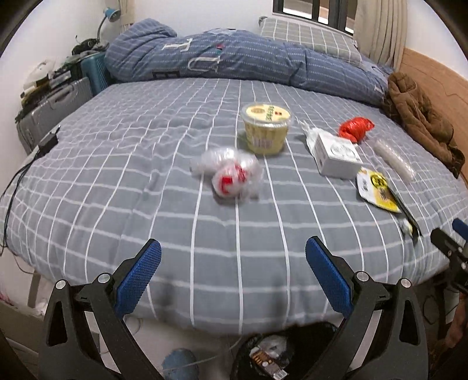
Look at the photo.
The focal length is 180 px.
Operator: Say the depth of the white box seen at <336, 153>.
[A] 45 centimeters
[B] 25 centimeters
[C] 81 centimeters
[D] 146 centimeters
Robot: [B]
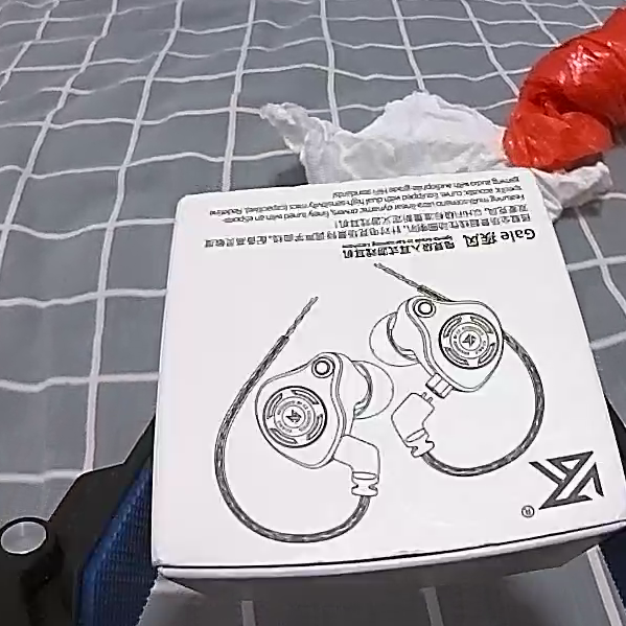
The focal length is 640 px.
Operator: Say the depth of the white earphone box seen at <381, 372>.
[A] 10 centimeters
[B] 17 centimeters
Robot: [A]
